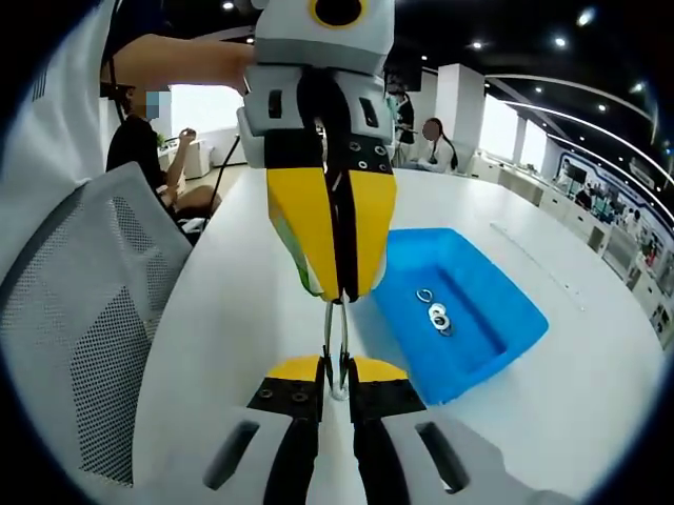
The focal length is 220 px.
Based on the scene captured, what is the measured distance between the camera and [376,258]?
0.258 ft

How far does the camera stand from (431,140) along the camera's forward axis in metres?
1.848

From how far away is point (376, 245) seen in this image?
7.9 centimetres

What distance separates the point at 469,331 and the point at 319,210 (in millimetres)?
191

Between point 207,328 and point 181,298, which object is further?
point 181,298

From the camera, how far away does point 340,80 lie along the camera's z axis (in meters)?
0.097

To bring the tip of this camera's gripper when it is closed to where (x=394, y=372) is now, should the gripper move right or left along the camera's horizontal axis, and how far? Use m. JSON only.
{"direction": "right", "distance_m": 0.020}

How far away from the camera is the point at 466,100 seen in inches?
111.54

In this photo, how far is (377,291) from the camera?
20.7cm

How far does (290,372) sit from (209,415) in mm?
93

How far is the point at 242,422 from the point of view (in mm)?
49

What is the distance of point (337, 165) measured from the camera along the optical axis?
0.085 m

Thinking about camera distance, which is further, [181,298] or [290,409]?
[181,298]

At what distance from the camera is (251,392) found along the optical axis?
128 mm

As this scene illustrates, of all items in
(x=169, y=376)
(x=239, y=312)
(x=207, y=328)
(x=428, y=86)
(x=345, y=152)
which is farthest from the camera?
(x=428, y=86)

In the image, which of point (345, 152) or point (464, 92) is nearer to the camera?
point (345, 152)

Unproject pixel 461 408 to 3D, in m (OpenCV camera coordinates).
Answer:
(0.093, 0.114, 0.120)

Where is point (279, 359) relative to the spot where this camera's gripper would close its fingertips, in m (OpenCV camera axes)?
(-0.050, 0.017, 0.030)

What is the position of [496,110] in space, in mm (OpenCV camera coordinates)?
(3575, -3324, 3250)

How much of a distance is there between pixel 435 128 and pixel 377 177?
2.278 metres

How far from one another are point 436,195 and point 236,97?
14.114ft

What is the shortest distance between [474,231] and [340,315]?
326 millimetres

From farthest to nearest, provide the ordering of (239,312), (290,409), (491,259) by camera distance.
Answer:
(491,259)
(239,312)
(290,409)

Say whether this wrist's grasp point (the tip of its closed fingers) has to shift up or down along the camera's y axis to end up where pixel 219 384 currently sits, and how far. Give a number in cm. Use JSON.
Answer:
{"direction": "down", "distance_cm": 3.3}

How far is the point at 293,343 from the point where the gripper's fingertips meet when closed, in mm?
60

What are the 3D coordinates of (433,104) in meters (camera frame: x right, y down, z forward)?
(1.939, -3.138, 3.477)

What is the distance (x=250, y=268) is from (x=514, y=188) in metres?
3.423
